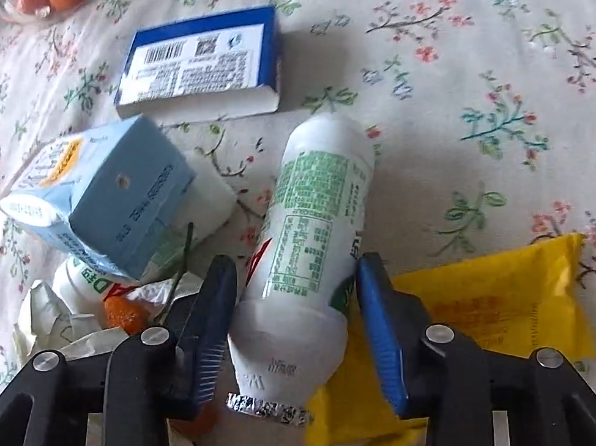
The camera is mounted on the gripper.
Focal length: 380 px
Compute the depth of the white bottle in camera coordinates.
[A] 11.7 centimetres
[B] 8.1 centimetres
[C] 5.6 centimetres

A

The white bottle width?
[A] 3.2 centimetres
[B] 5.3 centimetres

A

